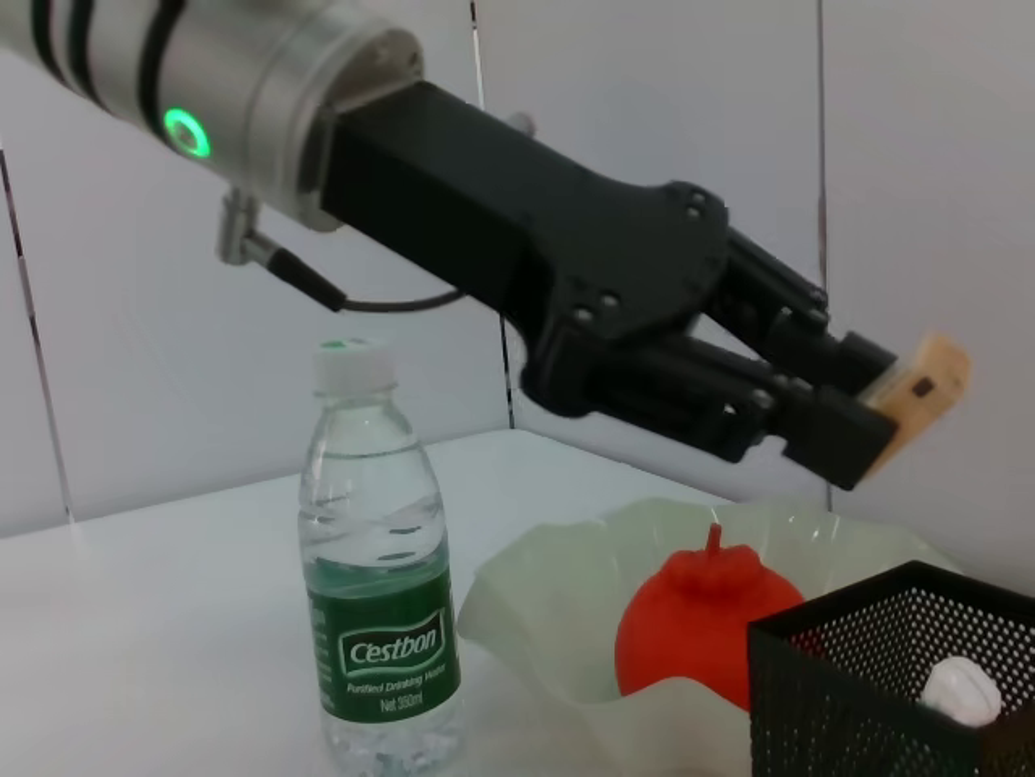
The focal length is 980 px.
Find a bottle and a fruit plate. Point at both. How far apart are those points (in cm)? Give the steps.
Bottle: pixel (372, 518), depth ≈ 38.4 cm
Fruit plate: pixel (544, 606), depth ≈ 48.4 cm
Offset across the image ≈ 8.9 cm
Depth offset = 48.4 - 38.4 = 10.0 cm
Straight-line distance = √(offset across the image² + depth offset²) = √(8.9² + 10.0²) = 13.4 cm
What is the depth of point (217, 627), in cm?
56.8
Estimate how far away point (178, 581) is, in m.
0.646
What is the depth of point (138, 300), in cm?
80.9
